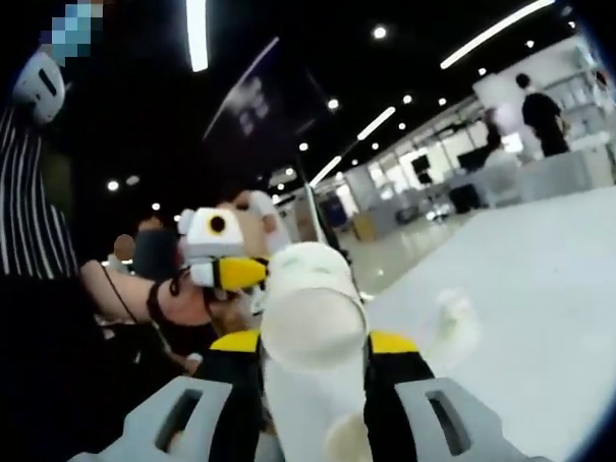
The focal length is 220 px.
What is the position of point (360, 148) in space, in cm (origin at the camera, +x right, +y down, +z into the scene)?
(135.8, -215.8, 519.7)

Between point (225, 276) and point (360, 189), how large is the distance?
18.068 feet

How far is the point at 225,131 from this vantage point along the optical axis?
735 millimetres

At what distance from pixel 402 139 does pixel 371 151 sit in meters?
0.899

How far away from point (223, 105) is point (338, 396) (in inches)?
37.34

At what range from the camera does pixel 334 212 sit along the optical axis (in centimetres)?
561.2

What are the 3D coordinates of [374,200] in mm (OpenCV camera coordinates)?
(1685, -774, 5311)

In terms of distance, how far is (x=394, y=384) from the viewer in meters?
0.062

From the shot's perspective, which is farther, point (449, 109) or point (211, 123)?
point (449, 109)

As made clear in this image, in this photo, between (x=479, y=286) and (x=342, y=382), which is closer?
(x=342, y=382)

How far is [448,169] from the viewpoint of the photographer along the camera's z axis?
14.652 ft

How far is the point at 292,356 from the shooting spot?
3.63 inches

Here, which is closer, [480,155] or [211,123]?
[211,123]

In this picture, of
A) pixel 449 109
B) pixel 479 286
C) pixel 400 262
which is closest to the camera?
pixel 479 286

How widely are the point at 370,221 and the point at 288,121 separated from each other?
4.935 m

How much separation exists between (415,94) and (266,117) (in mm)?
4442

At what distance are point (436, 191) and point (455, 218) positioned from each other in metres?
1.097

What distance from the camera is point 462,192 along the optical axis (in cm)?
345.4

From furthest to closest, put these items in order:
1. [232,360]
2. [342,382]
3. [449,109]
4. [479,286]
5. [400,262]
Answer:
[449,109] → [400,262] → [479,286] → [342,382] → [232,360]

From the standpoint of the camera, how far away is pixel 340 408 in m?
0.260

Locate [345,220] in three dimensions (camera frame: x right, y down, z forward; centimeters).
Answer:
(96.9, -27.7, 550.9)

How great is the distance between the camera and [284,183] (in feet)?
19.419

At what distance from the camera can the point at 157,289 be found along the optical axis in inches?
10.30
